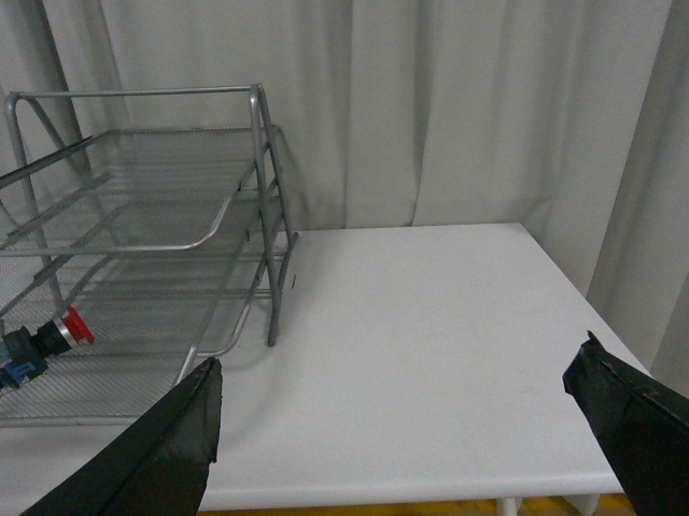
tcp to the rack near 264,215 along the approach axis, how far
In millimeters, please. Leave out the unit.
384
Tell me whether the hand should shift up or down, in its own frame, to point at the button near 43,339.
down
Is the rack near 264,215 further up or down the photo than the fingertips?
up
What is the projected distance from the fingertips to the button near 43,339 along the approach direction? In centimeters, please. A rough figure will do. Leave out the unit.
19
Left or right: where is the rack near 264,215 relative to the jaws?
left
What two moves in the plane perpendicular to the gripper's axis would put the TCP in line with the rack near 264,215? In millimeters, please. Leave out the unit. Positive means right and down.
(-103, 132)
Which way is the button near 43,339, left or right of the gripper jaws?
left
